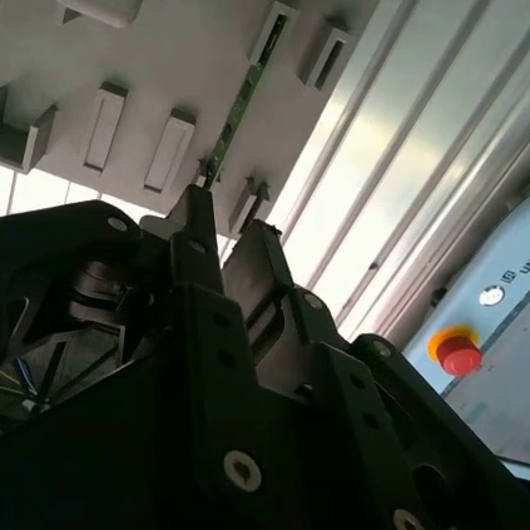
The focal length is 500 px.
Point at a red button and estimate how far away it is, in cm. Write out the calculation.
Location: (460, 358)
Opposite edges: (441, 365), (477, 347)
Size in the image = sqrt((477 - 441)^2 + (365 - 347)^2) = 40 px
Physical size ≈ 2.8 cm
Distance = focal length * physical size / size in the image = 500 * 2.8 / 40 = 35.0 cm
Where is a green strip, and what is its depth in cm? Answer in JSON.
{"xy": [257, 70], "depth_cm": 29.8}
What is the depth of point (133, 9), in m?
0.170
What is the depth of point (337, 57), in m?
0.281
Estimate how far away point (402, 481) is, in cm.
7.4
